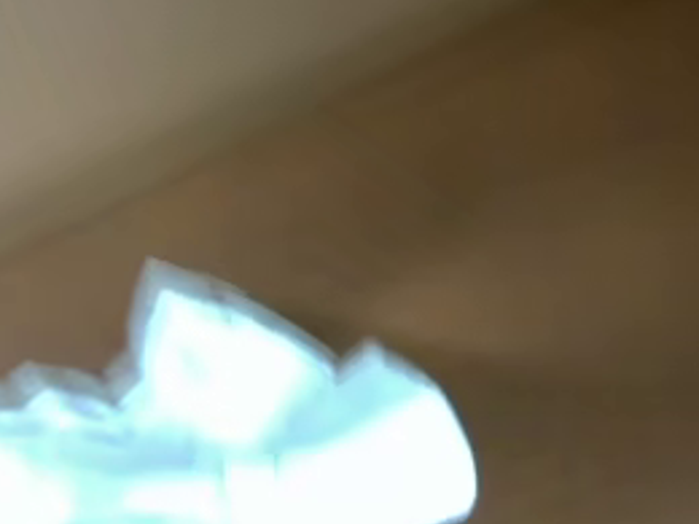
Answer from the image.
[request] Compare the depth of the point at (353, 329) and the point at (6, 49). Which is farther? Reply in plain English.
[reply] Of the pair the point at (353, 329) and the point at (6, 49), the one farther out is the point at (353, 329).
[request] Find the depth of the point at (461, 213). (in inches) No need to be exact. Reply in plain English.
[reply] The distance from the camera to the point at (461, 213) comes out to 20 inches.
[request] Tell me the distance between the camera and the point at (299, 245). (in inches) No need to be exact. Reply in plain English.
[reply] In camera coordinates, the point at (299, 245) has a depth of 20 inches.
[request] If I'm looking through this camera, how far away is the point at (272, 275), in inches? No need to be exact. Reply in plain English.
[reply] The point at (272, 275) lies at roughly 20 inches from the camera.
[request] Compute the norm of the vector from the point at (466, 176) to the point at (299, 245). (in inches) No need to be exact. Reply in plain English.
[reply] A string stretched from the point at (466, 176) to the point at (299, 245) would measure 4 inches.
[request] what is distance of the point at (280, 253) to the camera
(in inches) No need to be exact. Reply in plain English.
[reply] The point at (280, 253) is at a depth of 20 inches.
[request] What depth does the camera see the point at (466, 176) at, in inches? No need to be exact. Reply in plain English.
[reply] From the viewpoint of this photo, the point at (466, 176) is 20 inches away.
